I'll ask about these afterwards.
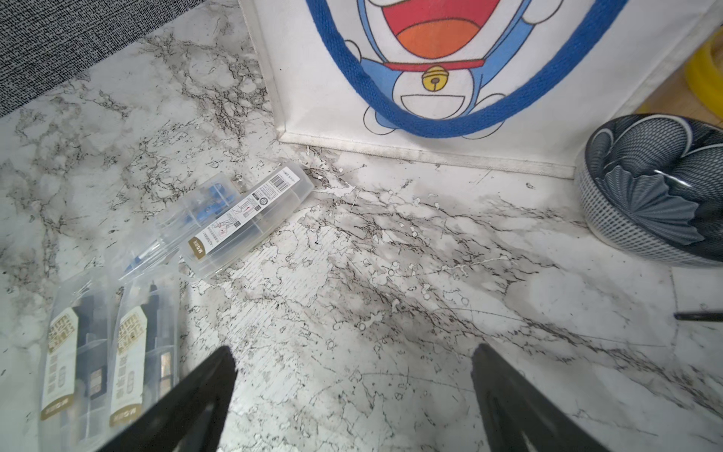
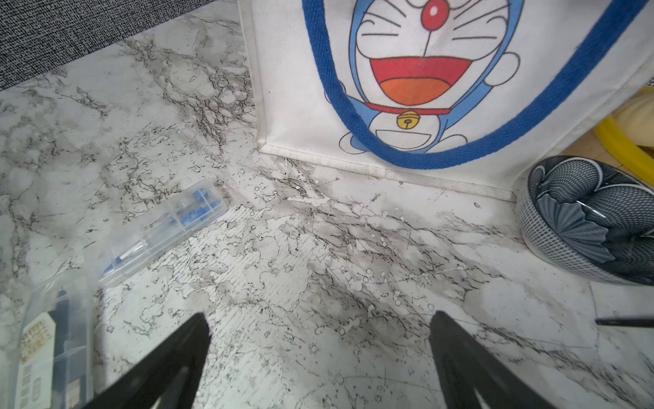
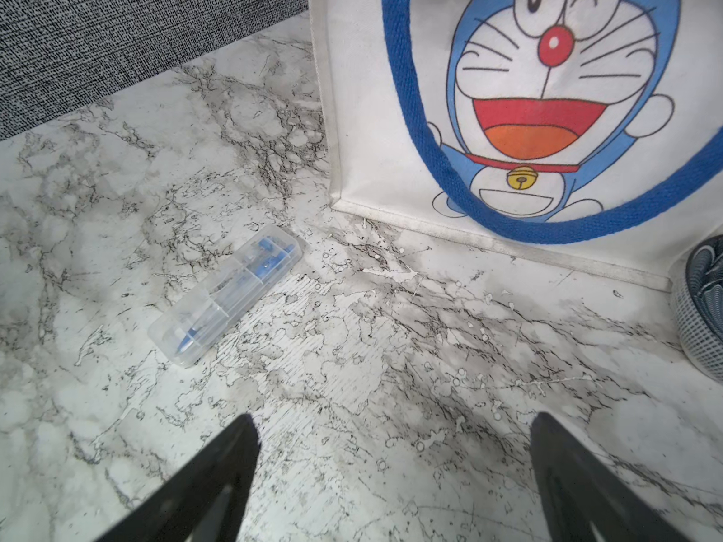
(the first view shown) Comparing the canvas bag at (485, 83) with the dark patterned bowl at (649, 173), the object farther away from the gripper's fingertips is the dark patterned bowl.
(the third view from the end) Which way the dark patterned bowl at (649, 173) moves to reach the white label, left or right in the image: left.
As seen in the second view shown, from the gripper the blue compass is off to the left.
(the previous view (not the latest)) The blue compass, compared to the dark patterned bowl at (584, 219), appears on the left side in the image.
